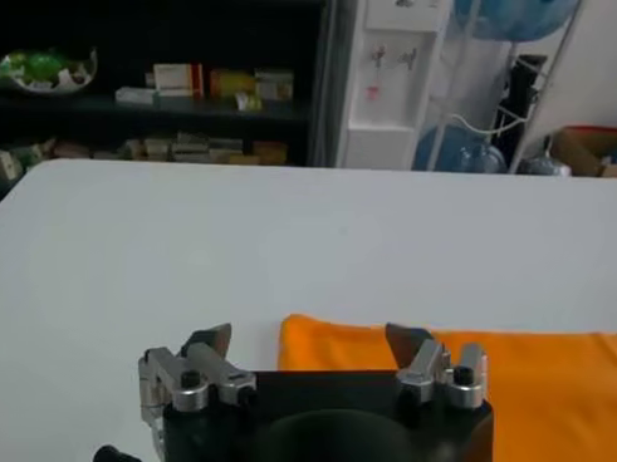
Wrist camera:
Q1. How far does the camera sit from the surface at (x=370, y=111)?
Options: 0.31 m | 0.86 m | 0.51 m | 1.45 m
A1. 1.45 m

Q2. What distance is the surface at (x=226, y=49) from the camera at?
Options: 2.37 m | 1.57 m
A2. 1.57 m

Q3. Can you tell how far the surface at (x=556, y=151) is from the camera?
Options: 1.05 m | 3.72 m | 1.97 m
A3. 1.97 m

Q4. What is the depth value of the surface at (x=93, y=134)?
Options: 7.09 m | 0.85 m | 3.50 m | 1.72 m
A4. 1.72 m

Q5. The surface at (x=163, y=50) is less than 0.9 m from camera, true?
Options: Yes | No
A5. No

